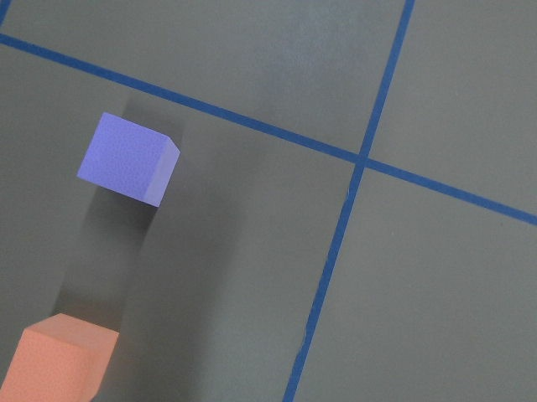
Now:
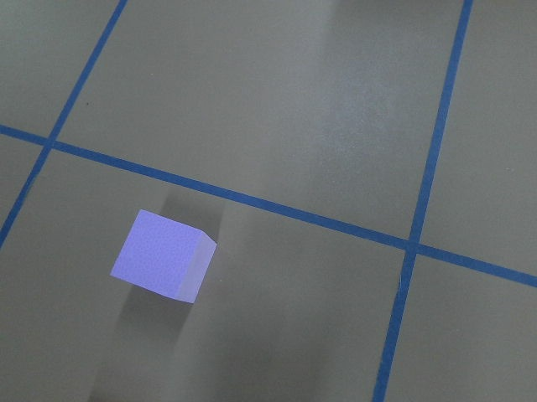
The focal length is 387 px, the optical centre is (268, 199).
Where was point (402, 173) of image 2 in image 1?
[359, 91]
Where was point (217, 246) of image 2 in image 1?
[181, 153]
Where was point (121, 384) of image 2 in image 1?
[90, 278]
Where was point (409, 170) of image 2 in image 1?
[365, 88]
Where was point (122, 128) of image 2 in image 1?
[74, 24]
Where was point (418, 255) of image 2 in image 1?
[366, 169]
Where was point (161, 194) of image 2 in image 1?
[121, 99]
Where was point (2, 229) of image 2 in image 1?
out of view
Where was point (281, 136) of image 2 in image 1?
[245, 45]
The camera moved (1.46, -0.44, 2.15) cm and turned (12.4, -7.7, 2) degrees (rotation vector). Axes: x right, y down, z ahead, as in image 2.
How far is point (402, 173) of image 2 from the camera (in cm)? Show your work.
In image 1: (359, 91)
Lens distortion: small
Without the rotation = (359, 91) rotated by (-12.4, 7.7, -2) degrees = (409, 171)
Parallax in x = 409 - 402 = 7 px, too small to triangulate
Depth ~ 39.4 cm
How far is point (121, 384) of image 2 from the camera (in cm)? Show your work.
In image 1: (90, 278)
Lens distortion: small
Without the rotation = (90, 278) rotated by (-12.4, 7.7, -2) degrees = (144, 370)
Parallax in x = 144 - 121 = 23 px
Pixels from centre = 144 - 268 = -124 px
Depth = (focal length * move right - pixels from centre * move ahead) / parallax = (387 * 1.46 - (-124) * 2.15) / 23 = (565.02 - (-266.6)) / 23 = 831.62 / 23 = 36.2 cm
